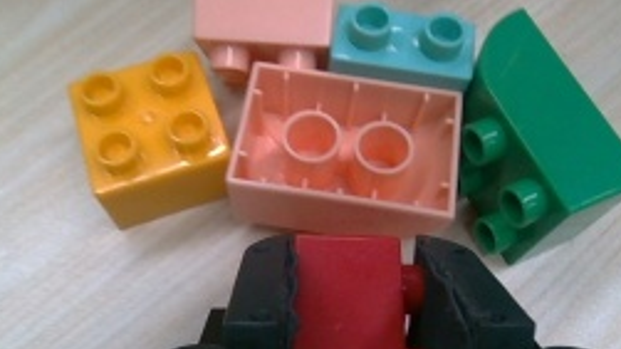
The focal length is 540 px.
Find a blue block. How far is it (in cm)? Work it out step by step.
Position in the image: (406, 48)
Edge pixels: (335, 34), (472, 55)
Size in pixels = sqrt((472 - 335)^2 + (55 - 34)^2) = 139 px
Real size ≈ 3.1 cm
Depth = focal length * real size / size in pixels = 540 * 3.1 / 139 = 12.0 cm
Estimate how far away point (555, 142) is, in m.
0.109
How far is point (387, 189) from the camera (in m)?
0.120
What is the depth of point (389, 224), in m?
0.108
